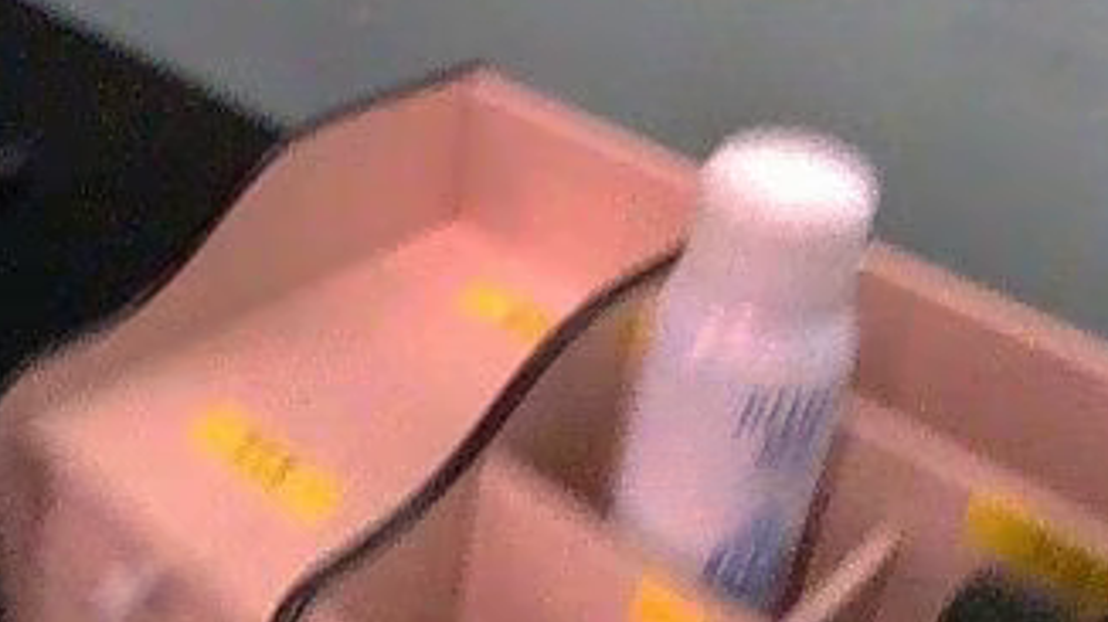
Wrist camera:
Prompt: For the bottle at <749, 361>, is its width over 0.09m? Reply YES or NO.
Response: NO.

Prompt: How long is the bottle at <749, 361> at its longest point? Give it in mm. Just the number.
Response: 99

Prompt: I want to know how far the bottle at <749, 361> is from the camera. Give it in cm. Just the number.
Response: 27.2

